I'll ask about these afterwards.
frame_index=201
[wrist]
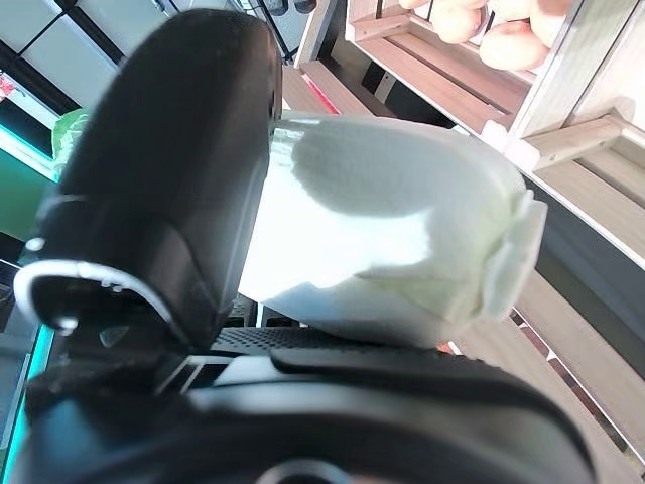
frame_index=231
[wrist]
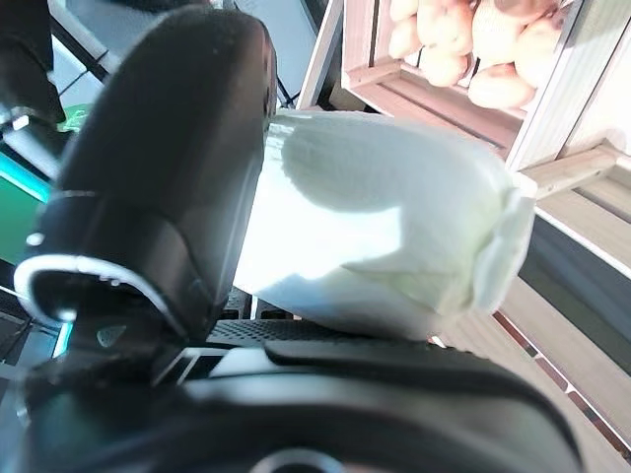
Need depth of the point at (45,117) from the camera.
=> 14.3 cm
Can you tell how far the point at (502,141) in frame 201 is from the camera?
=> 34.8 cm
